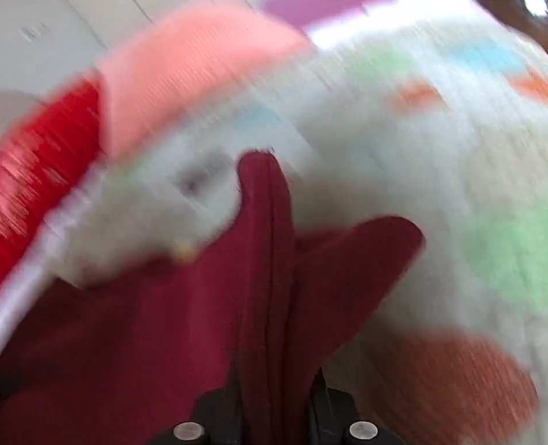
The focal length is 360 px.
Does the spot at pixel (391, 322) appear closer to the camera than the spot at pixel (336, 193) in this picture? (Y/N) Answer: Y
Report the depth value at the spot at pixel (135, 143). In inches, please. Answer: Estimated at 23.0 inches.
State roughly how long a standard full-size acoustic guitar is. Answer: About one metre.
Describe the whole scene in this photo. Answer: A dark red piece of fabric is bunched up at the gripper in the foreground. Behind it is a pale surface, which looks like a bedspread, with blurry patches of green, blue, orange and brown. Soft-looking red and pink items sit toward the upper left.
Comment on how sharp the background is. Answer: It is quite blurry.
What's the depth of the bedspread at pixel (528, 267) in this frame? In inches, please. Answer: It's roughly 6.1 inches from the lens.
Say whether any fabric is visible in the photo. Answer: Yes, there is fabric visible in the photo.
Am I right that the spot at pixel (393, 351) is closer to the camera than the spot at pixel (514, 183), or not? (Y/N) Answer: Y
